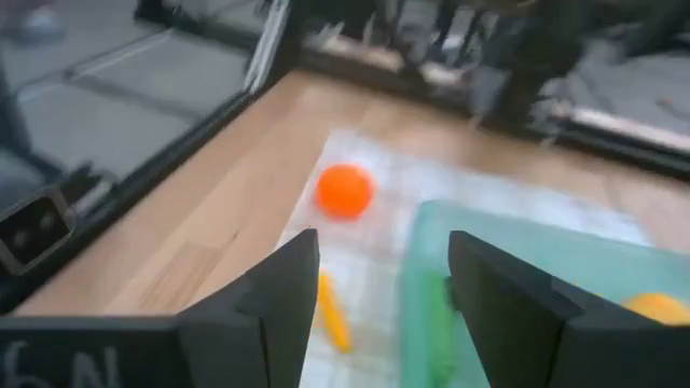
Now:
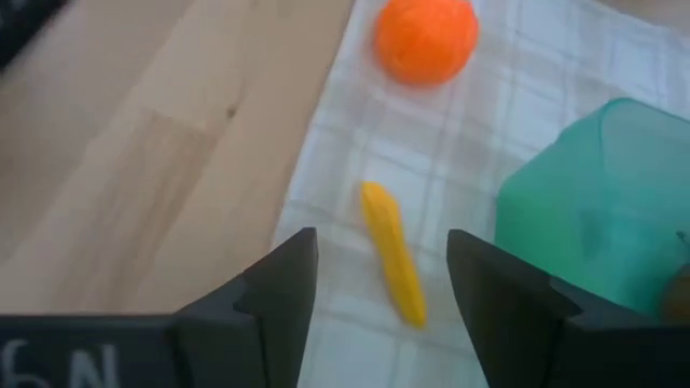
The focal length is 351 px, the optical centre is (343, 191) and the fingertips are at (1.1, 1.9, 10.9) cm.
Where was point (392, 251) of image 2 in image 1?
[328, 307]
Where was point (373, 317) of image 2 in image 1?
[318, 351]
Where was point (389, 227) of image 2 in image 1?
[326, 294]
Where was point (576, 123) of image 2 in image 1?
[417, 219]
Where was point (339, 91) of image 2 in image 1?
[296, 221]
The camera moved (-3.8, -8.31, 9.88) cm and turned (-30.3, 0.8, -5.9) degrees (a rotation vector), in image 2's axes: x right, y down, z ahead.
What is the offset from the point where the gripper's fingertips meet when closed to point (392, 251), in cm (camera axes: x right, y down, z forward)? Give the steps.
Same point in image 1: (328, 307)
Lens distortion: small
Without the rotation = (328, 307) rotated by (30.3, -0.8, 5.9) degrees = (322, 114)
Parallax in y = 114 - 251 = -137 px
Pixels from centre = 114 - 191 = -77 px
Depth = (focal length * move down - pixels from centre * move ahead) / parallax = (351 * (-8.31) - (-77) * 9.88) / (-137) = (-2916.81 - (-760.76)) / (-137) = -2156.05 / (-137) = 15.7 cm
Right of the camera = (x - centre x) * depth / focal length = (392 - 343) * 15.7 / 351 = 2.2 cm
Down from the camera = (y - centre y) * depth / focal length = (251 - 191) * 15.7 / 351 = 2.7 cm
Offset = (right, down, depth) - fingertips = (2.2, 2.7, 15.7) - (1.1, 1.9, 10.9) = (1.1, 0.8, 4.8) cm
Between the fingers? no
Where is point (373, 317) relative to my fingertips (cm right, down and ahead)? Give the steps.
Same point in image 1: (318, 351)
Lens distortion: small
Without the rotation = (318, 351) rotated by (30.3, -0.8, 5.9) degrees = (310, 152)
Parallax in y = 152 - 317 = -165 px
Pixels from centre = 152 - 191 = -39 px
Depth = (focal length * move down - pixels from centre * move ahead) / parallax = (351 * (-8.31) - (-39) * 9.88) / (-165) = (-2916.81 - (-385.32)) / (-165) = -2531.49 / (-165) = 15.3 cm
Right of the camera = (x - centre x) * depth / focal length = (373 - 343) * 15.3 / 351 = 1.3 cm
Down from the camera = (y - centre y) * depth / focal length = (317 - 191) * 15.3 / 351 = 5.5 cm
Offset = (right, down, depth) - fingertips = (1.3, 5.5, 15.3) - (1.1, 1.9, 10.9) = (0.2, 3.6, 4.4) cm
Between the fingers? no
